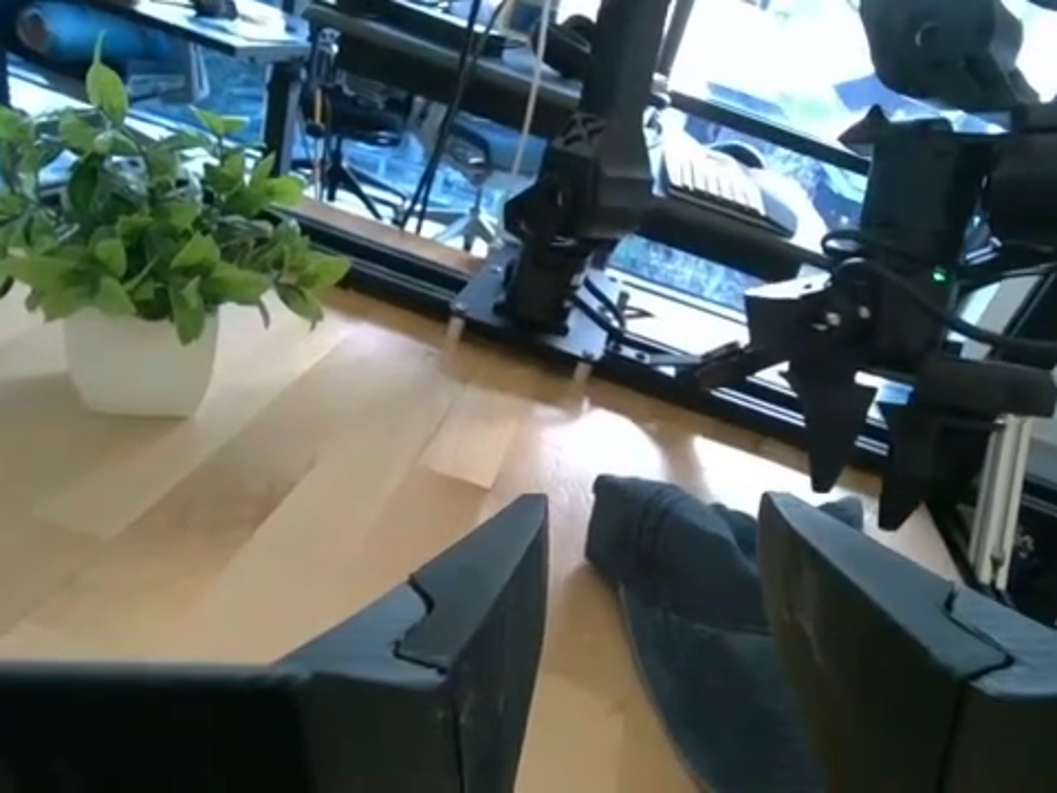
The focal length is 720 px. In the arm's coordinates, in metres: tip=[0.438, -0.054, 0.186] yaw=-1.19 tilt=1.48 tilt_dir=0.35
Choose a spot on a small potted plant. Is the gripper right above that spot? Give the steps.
Small potted plant: at (157, 245)
Spot straight below the gripper: below the picture
Offset right in the picture ~ -0.178 m
Offset up in the picture ~ 0.215 m
Picture right, in the arm's axes = (cos(yaw), sin(yaw)) = (cos(-1.19), sin(-1.19)) = (0.372, -0.928)
Picture up, in the arm's axes = (-sin(yaw), cos(yaw)) = (0.928, 0.372)
Move = offset right * picture right + offset up * picture up = -0.178 * (0.372, -0.928) + 0.215 * (0.928, 0.372) = (0.133, 0.245) m
Target = tip + move = (0.438, -0.054) + (0.133, 0.245) = (0.571, 0.191) m
Distance to move = sqrt(0.133**2 + 0.245**2) = 0.279 m
Lined up (within 0.02 m)? 0.279 >= 0.02, so no
